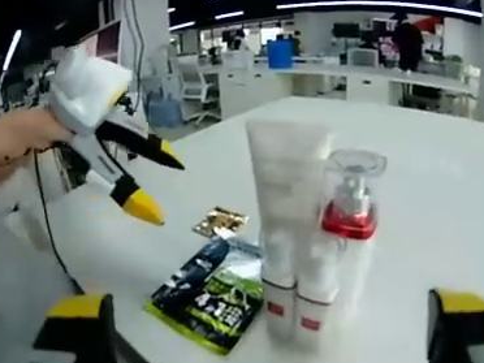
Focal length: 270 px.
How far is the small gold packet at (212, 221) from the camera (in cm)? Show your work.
Real size ≈ 7.8 cm
Edge pixels: (193, 226), (244, 215)
Size in the image = √((244 − 193)² + (226 − 215)²) = 52 px
Depth = focal length × real size ÷ size in the image = 270 × 7.8 ÷ 52 = 40.5 cm
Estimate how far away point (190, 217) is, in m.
0.41
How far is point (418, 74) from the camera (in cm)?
252.5
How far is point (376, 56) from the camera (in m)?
3.19
